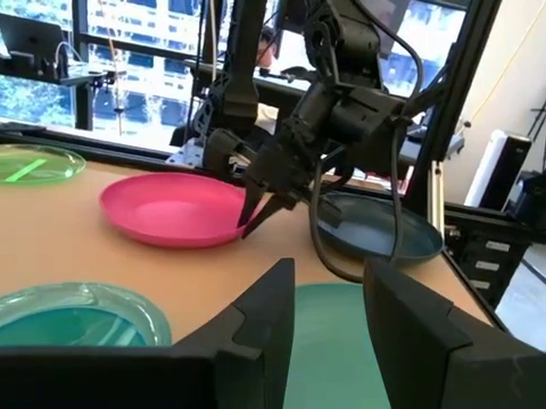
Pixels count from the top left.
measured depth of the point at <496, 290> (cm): 67.8
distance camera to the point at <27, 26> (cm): 179.8
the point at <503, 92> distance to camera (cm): 214.3
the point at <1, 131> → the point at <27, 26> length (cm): 154.5
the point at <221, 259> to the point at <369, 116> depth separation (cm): 7.7
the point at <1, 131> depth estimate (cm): 63.0
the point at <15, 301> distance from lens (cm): 30.0
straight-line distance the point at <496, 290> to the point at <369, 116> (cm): 52.9
